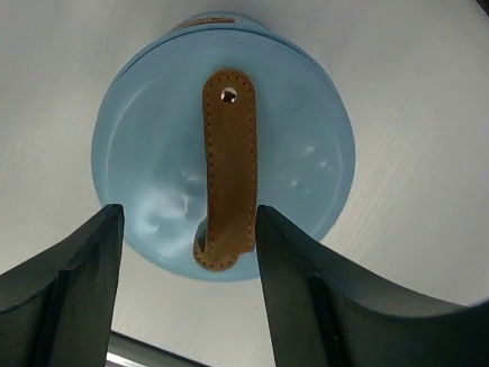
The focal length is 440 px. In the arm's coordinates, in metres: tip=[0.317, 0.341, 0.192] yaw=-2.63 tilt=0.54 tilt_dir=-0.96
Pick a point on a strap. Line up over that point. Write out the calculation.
Strap: pixel (229, 153)
Where the gripper would land: (192, 190)
Gap right in the image ~ 0.014 m
Gap up in the image ~ 0.019 m
Image right, in the arm's axes = (cos(yaw), sin(yaw)) = (cos(-2.63), sin(-2.63)) = (-0.872, -0.490)
Image up, in the arm's axes = (-sin(yaw), cos(yaw)) = (0.490, -0.872)
Move = gap right * image right + gap up * image up = 0.014 * (-0.872, -0.490) + 0.019 * (0.490, -0.872) = (-0.003, -0.023) m
Target = tip + move = (0.317, 0.341) + (-0.003, -0.023) = (0.314, 0.318) m
Length of the move = sqrt((-0.003)**2 + (-0.023)**2) = 0.023 m
Lined up to begin with (within 0.02 m)? 0.023 >= 0.02, so no
